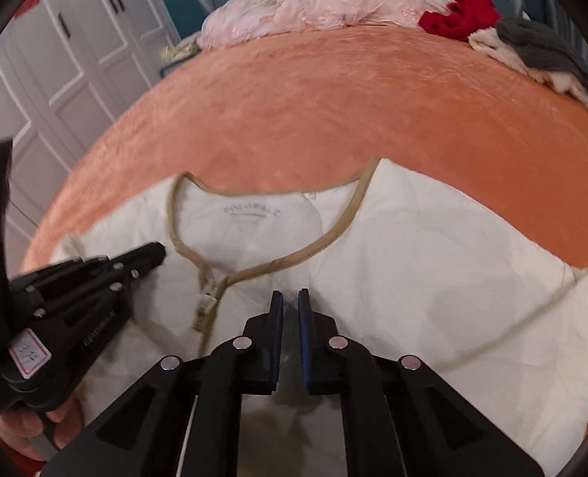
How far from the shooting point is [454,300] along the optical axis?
0.300 feet

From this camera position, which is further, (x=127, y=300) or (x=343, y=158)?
(x=343, y=158)

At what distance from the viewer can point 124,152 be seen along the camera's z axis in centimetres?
33.4

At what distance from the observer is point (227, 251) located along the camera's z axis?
0.471 ft

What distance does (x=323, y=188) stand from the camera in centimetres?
16.7

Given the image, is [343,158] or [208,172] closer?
[343,158]

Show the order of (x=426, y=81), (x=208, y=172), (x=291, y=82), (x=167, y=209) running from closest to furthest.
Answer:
(x=167, y=209)
(x=208, y=172)
(x=426, y=81)
(x=291, y=82)

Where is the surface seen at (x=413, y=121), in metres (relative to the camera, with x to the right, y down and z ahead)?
(0.122, -0.119, 0.197)

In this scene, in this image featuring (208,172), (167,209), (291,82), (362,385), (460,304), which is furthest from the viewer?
(291,82)

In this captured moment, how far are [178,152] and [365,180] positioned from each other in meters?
0.242

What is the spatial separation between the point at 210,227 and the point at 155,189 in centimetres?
9.5

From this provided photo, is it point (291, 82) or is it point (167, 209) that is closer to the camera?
point (167, 209)

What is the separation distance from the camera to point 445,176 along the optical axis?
154 mm

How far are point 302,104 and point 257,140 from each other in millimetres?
82

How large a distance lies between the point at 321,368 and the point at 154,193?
0.208 metres

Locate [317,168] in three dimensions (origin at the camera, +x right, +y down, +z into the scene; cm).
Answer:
(1.9, -5.7, 18.6)

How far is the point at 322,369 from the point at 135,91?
1702 millimetres

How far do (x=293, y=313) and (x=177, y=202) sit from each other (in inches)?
5.47

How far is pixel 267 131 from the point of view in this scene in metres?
0.236

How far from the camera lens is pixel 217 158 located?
0.230 m

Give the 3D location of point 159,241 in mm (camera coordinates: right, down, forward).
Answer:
(-103, 2, 161)

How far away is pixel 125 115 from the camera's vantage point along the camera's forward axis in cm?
51.7

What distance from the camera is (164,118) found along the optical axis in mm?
364
